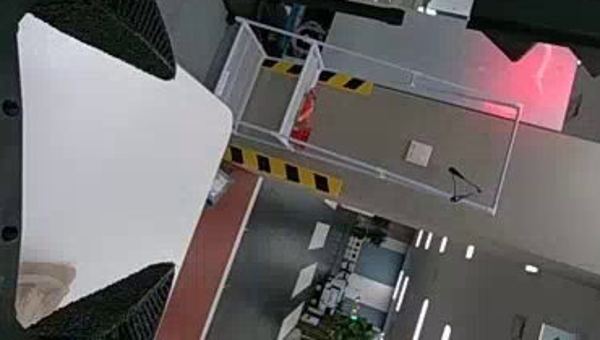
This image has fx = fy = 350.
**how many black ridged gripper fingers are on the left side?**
two

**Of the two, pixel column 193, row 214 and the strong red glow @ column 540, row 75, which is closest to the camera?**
pixel column 193, row 214

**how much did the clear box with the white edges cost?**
can't tell its price from a photo

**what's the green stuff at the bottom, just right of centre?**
leafy plants

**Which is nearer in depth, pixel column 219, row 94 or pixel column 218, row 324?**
pixel column 219, row 94

